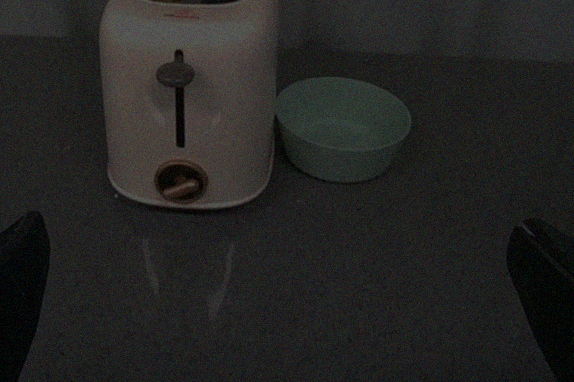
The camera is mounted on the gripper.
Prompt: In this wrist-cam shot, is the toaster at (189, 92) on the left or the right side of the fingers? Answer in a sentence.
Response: Horizontally, the toaster at (189, 92) is offset from the gripper to the left.

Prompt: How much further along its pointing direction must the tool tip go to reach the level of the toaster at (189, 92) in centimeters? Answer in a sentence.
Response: The toaster at (189, 92) lies ahead of the gripper tips, along the gripper axis, by 26.6cm.

